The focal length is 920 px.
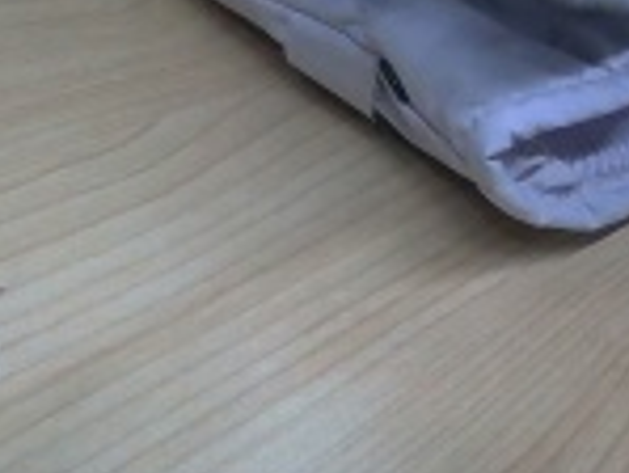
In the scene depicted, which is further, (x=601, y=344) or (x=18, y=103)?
(x=18, y=103)

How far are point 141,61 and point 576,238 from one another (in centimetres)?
11.2

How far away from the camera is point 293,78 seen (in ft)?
0.733

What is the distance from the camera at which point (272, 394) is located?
15.6 cm

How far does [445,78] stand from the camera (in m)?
0.179

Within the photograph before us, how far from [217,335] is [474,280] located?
5.0 cm

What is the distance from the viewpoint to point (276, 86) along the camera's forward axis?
8.66 inches

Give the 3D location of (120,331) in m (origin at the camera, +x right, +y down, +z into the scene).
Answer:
(-0.034, 0.016, 0.163)

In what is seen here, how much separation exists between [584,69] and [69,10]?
135mm

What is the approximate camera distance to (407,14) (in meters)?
0.194

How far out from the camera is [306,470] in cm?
14.6

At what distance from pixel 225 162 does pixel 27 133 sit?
44mm

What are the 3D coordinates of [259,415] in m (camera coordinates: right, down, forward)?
(-0.009, 0.029, 0.152)

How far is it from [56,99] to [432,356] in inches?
4.23

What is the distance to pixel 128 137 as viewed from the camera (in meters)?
0.203

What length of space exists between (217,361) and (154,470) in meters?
0.023

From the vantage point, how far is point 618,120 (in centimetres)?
18.6

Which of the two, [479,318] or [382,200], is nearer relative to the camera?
[479,318]

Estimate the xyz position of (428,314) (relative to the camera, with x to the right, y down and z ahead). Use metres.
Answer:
(0.021, 0.014, 0.171)

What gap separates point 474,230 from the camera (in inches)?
7.39

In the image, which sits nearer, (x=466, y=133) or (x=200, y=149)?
(x=466, y=133)
